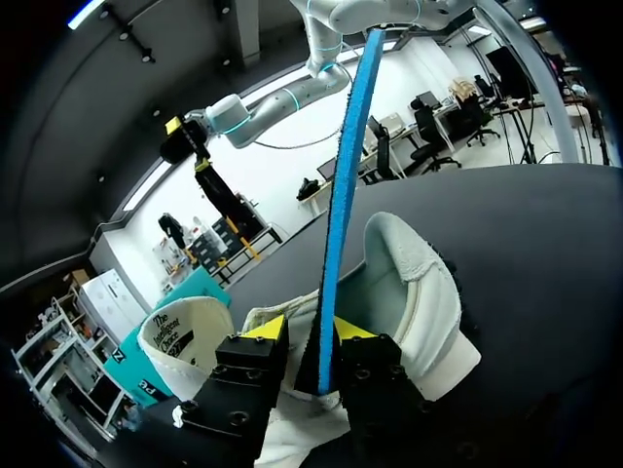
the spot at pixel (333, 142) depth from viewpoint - 303 centimetres
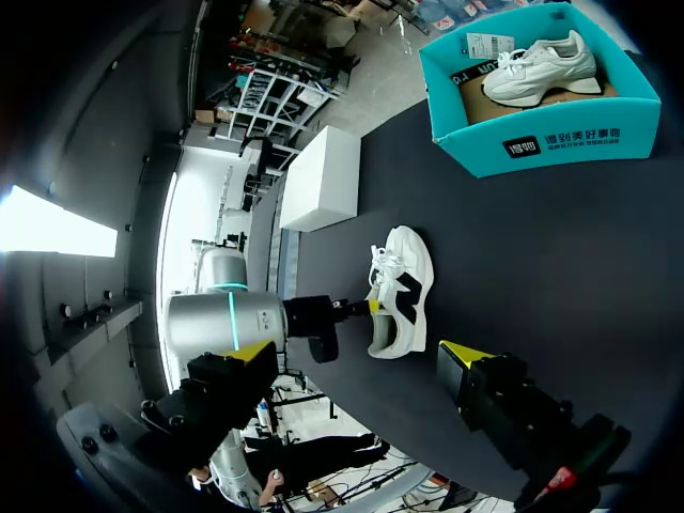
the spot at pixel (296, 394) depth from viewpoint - 306 centimetres
